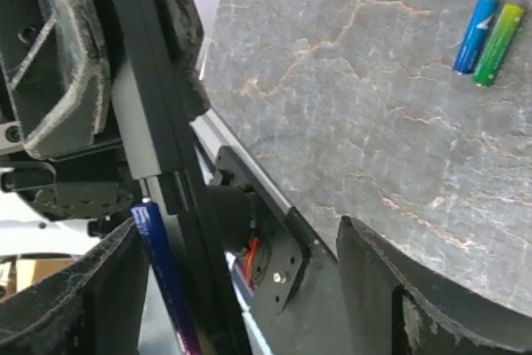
Along the gripper's pointing direction, how far is the fingertip plane from the purple-blue battery in centimetres?
16.0 centimetres
Whether the purple-blue battery is to the gripper's right.
yep
